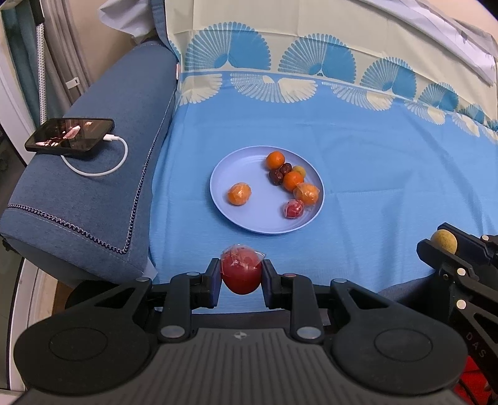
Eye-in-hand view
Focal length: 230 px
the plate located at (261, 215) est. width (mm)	196
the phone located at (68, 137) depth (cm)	25.1
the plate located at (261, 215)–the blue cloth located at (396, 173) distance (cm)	34.0
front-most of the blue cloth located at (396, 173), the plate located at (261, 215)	plate
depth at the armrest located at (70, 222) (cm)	21.1
